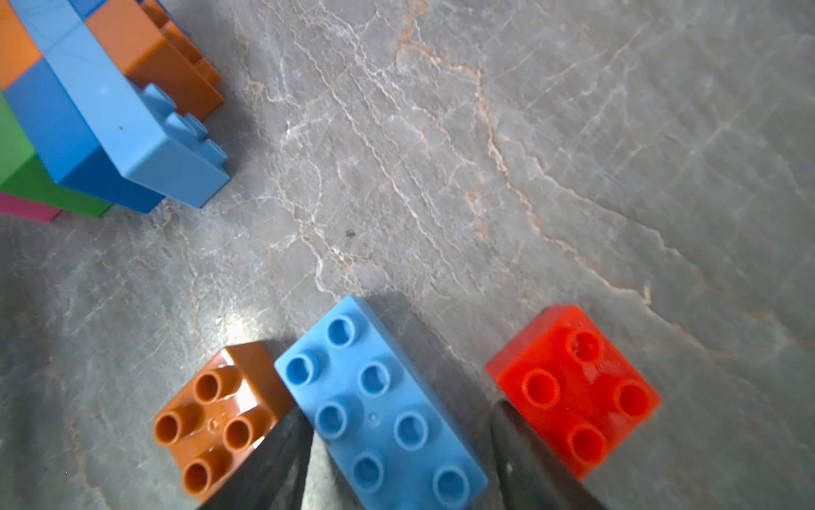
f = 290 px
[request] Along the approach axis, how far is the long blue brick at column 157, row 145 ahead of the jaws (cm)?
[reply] 3.6 cm
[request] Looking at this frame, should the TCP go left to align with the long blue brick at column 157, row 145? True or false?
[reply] true
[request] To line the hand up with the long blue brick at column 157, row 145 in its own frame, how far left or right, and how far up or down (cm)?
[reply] left by 8.1 cm / up by 7.6 cm
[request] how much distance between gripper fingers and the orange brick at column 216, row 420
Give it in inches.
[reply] 2.3 in
